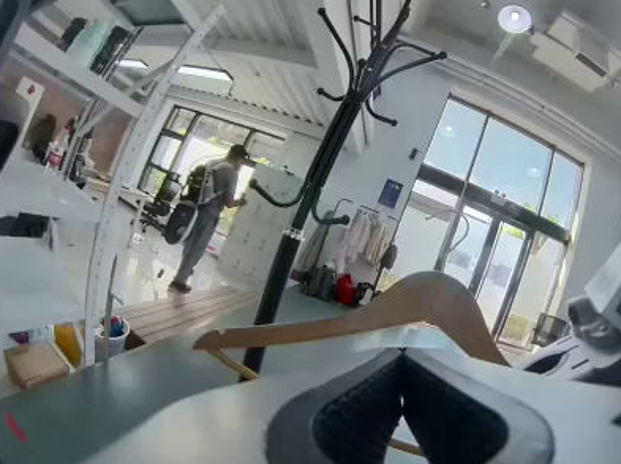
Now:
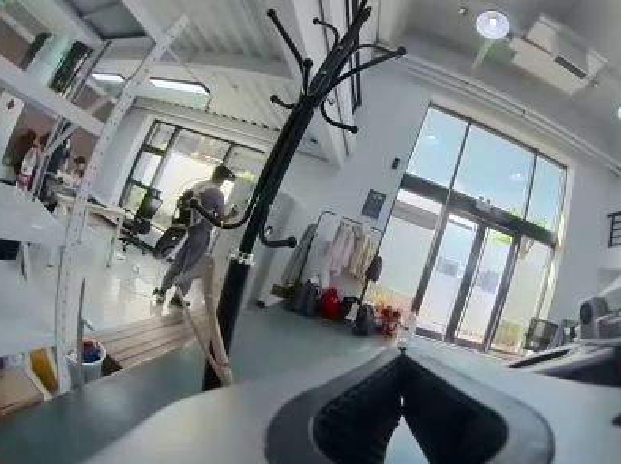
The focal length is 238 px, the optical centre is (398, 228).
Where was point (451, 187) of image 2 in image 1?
[467, 179]
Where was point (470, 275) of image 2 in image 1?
[482, 268]
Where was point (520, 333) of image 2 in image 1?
[528, 328]
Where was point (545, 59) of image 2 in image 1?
[566, 55]
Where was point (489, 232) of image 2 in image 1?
[502, 226]
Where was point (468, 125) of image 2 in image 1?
[487, 118]
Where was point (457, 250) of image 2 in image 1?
[470, 242]
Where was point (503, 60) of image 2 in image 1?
[523, 55]
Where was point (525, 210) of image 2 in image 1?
[540, 206]
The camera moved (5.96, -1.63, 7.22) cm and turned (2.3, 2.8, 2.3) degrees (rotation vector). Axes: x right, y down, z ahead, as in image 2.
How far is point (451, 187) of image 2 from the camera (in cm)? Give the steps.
Same point in image 1: (467, 179)
Lens distortion: small
Without the rotation = (467, 179) rotated by (-2.3, -2.8, -2.3) degrees = (452, 187)
Parallax in x = 452 - 451 = 1 px, too small to triangulate
Depth by eye ~ 450.4 cm
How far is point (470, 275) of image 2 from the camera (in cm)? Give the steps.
Same point in image 1: (482, 268)
Lens distortion: small
Without the rotation = (482, 268) rotated by (-2.3, -2.8, -2.3) degrees = (471, 274)
Parallax in x = 471 - 470 = 1 px, too small to triangulate
Depth by eye ~ 437.9 cm
